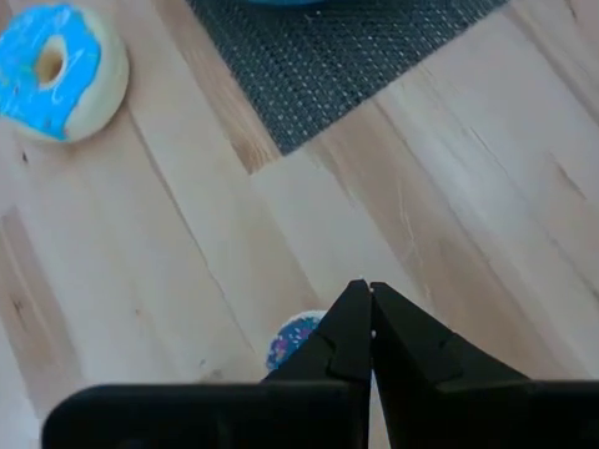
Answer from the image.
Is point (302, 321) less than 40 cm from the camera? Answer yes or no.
Yes.

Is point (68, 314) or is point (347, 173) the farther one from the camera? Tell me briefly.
Farther: point (68, 314)

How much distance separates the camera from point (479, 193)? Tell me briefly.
Somewhere near 18.8 cm.

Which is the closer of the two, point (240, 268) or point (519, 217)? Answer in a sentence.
Point (519, 217) is closest.

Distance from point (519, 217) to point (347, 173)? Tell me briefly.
Looks like 8.5 cm.

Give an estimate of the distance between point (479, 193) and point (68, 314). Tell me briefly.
Just about 23.6 cm.

